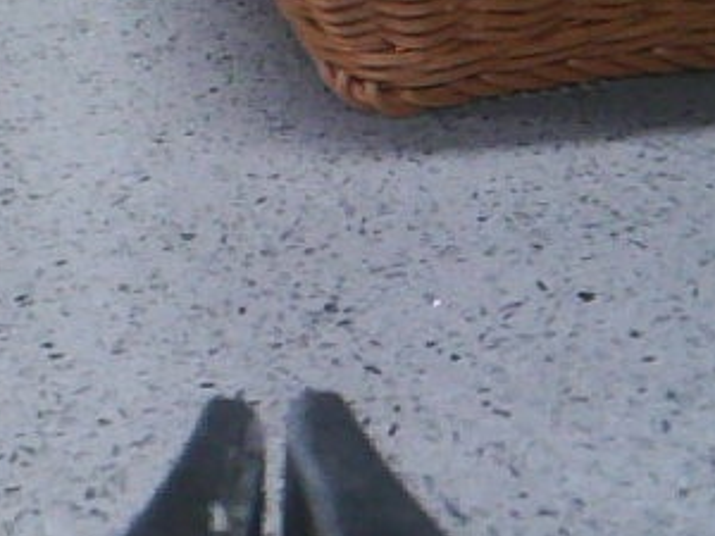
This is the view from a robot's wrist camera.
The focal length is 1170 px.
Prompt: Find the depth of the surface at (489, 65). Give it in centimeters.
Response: 25 cm.

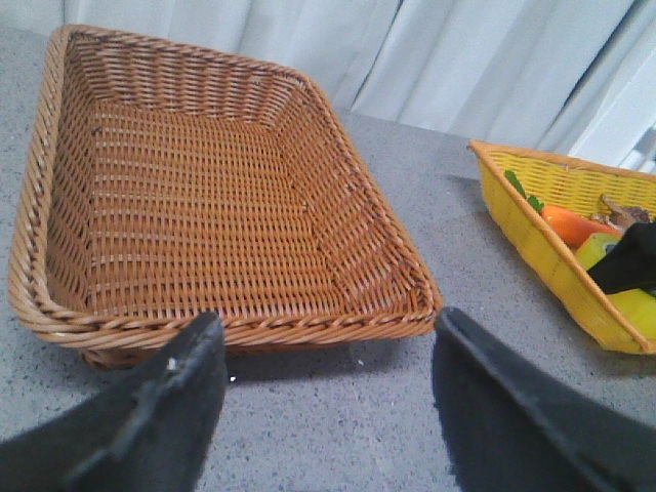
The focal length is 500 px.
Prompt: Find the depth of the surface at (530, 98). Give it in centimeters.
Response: 75 cm.

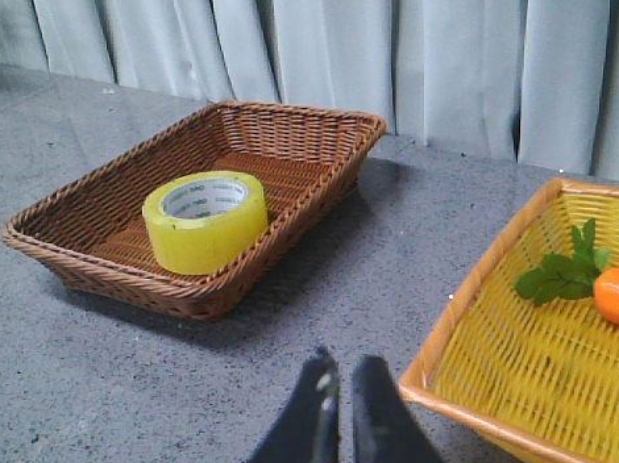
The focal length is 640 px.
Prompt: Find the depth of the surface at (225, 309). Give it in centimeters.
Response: 54 cm.

